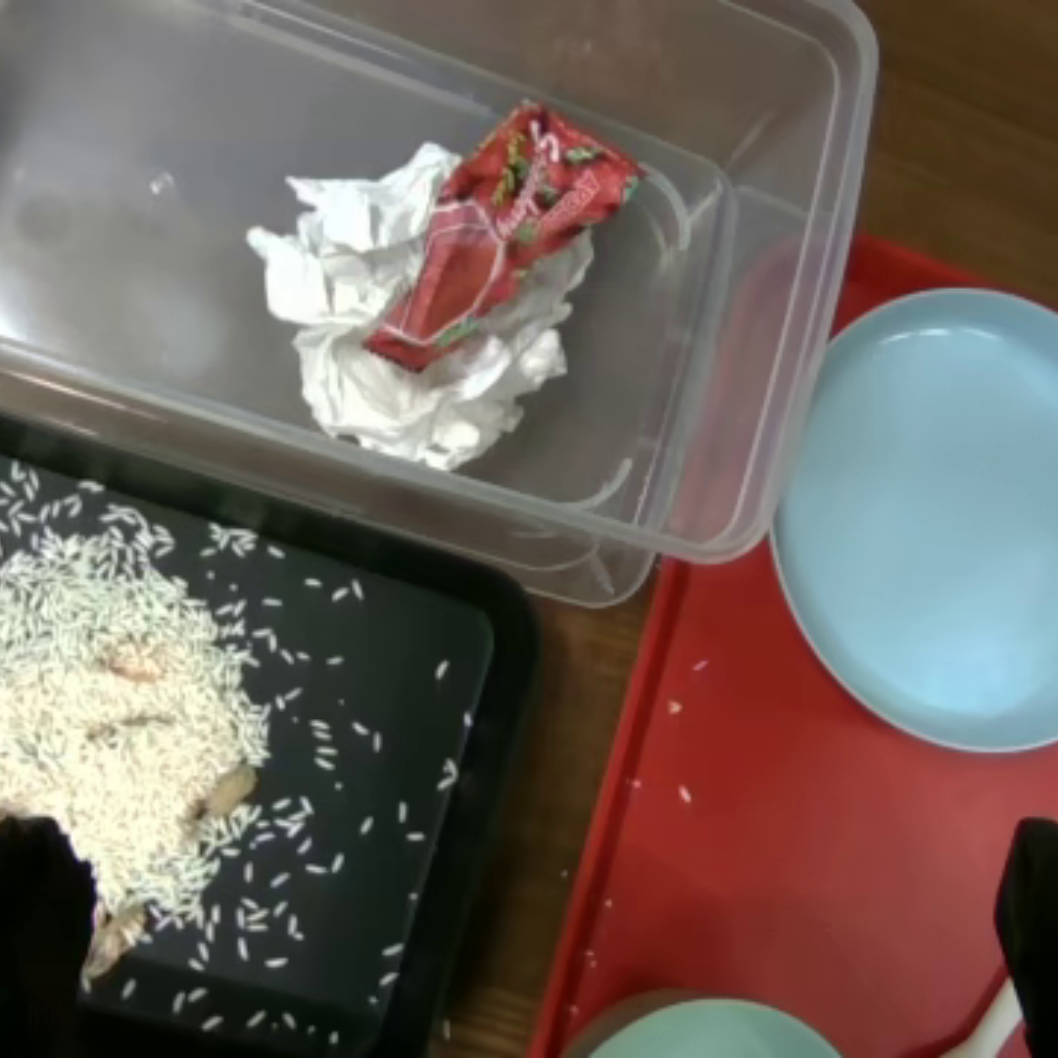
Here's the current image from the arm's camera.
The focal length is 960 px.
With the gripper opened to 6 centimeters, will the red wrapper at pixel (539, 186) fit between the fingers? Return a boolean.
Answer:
true
